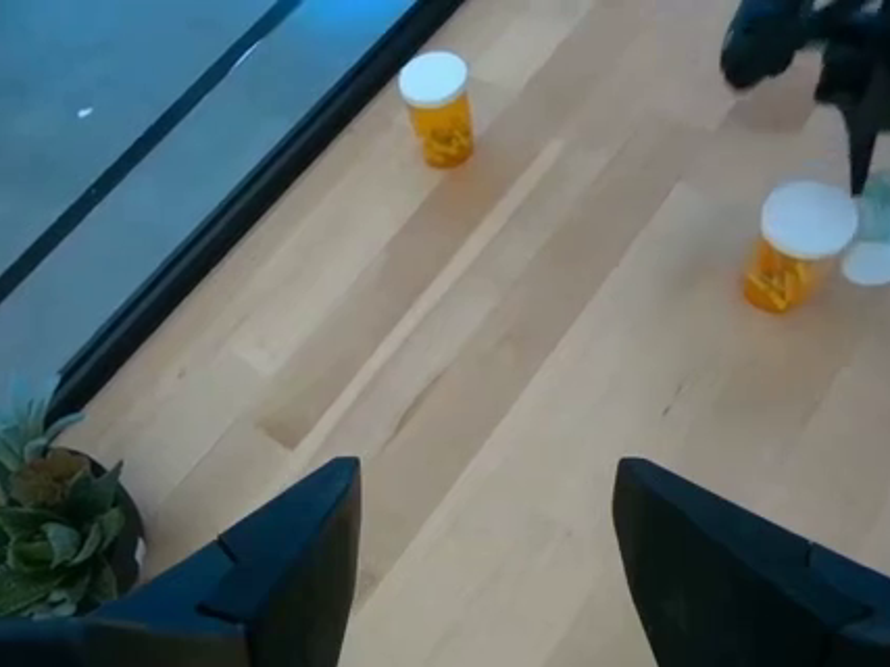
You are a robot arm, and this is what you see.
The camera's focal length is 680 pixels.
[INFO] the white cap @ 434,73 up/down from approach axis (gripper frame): Up: 9 cm.
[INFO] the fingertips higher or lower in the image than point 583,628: Higher.
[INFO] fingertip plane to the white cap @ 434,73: 39 cm.
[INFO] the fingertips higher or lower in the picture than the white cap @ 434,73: Lower.
